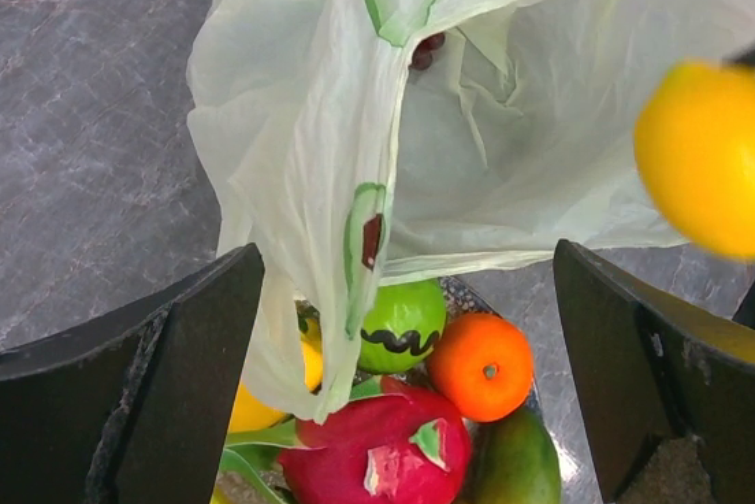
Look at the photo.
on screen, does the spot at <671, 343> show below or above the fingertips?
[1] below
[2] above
1
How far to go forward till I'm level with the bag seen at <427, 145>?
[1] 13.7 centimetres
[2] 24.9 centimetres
2
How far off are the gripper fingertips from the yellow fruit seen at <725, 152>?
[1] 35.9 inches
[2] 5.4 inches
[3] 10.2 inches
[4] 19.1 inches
2
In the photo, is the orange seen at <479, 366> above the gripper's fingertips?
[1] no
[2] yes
1
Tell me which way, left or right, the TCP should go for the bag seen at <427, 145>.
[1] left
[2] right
2
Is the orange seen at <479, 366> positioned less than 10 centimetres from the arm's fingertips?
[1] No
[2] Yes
1
